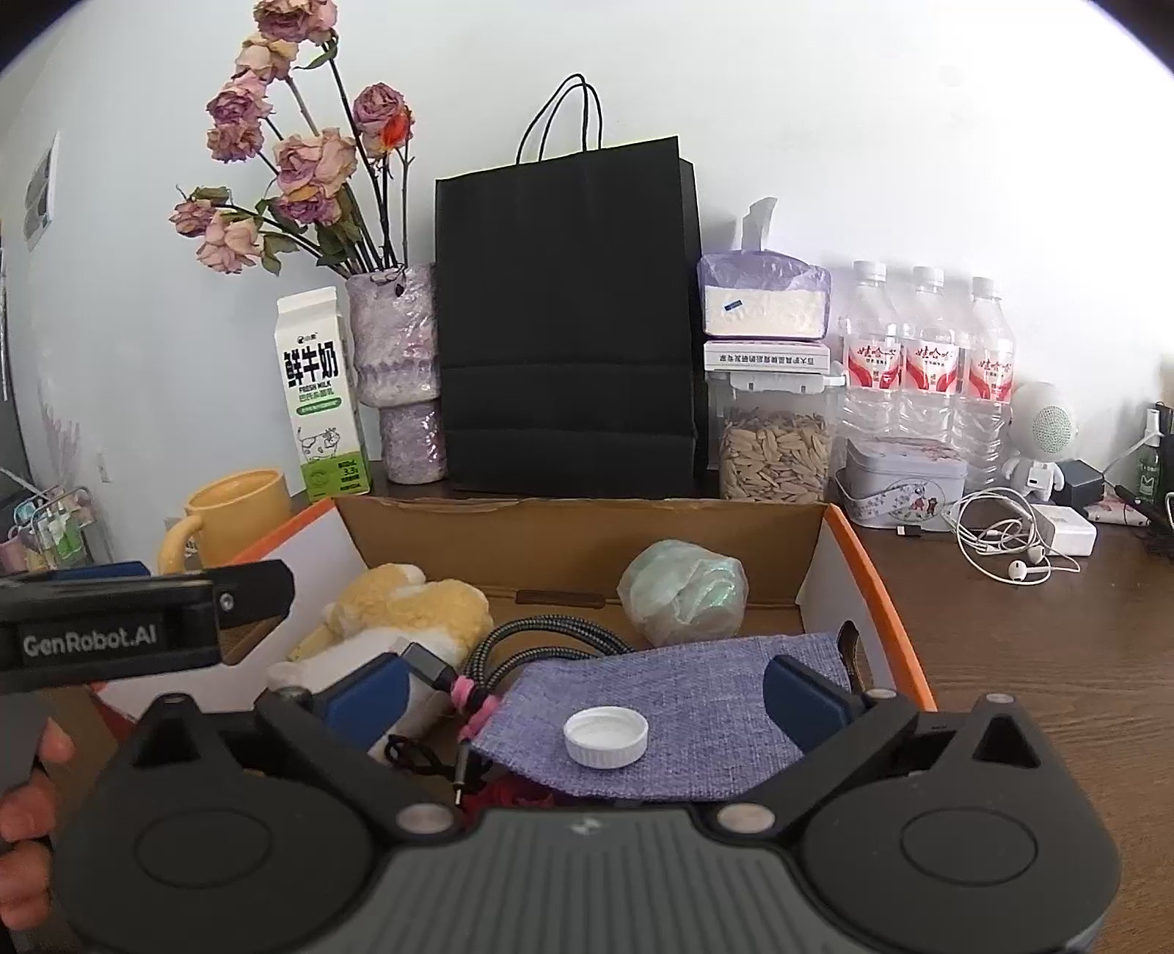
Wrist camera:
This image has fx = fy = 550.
[request] Distance of the purple cloth from the lens? Spell it out.
[reply] twenty centimetres
[request] From this vantage point, how far off is the box? Spell it out.
[reply] twenty centimetres
[request] I'm about to grab the white cap. How wide is it? Spell it out.
[reply] three centimetres
[request] Guess how far the white cap is from the lens. Spell it out.
[reply] seventeen centimetres
[request] how far away is the purple cloth @ (690, 705) from the white cap @ (606, 736)
Spell it out.
[reply] four centimetres
